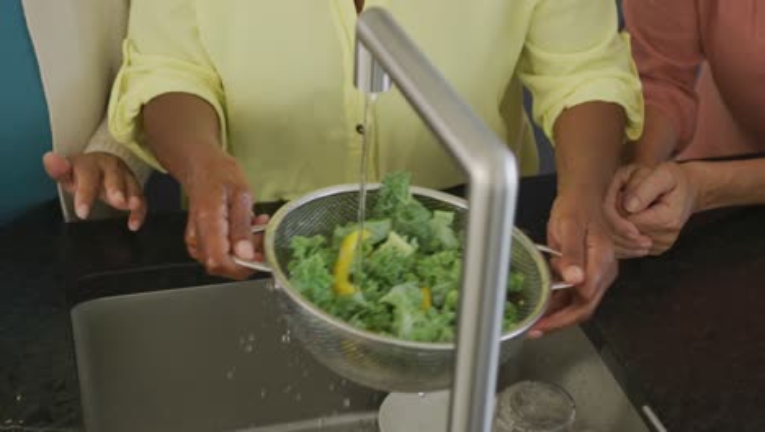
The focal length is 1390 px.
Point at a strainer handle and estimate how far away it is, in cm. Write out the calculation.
Pixel: (255, 264)
Edges: (254, 269), (257, 225)
Size in pixels = √((257 − 254)² + (269 − 225)²) = 44 px
Actual size ≈ 4.0 cm
Distance from the camera = focal length × actual size ÷ size in pixels = 1390 × 4.0 ÷ 44 = 126.4 cm
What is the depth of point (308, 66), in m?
1.61
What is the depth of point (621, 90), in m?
1.59
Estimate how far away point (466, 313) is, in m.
0.87
